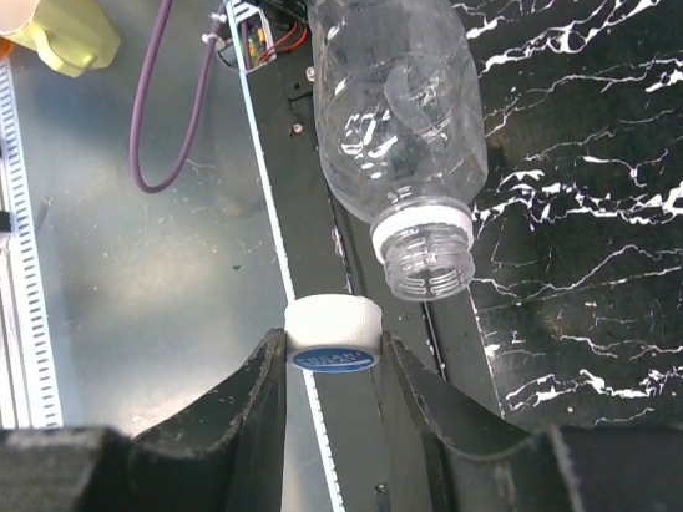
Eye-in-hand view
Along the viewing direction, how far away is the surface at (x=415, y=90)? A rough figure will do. around 15 centimeters
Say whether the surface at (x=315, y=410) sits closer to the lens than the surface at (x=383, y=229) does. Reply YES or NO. NO
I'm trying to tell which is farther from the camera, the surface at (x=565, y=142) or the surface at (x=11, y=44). the surface at (x=11, y=44)
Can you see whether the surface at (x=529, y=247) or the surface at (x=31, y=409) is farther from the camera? the surface at (x=31, y=409)
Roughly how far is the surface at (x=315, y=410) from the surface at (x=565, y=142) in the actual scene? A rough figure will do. around 33 centimeters
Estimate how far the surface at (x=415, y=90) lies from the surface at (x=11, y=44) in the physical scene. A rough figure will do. around 73 centimeters
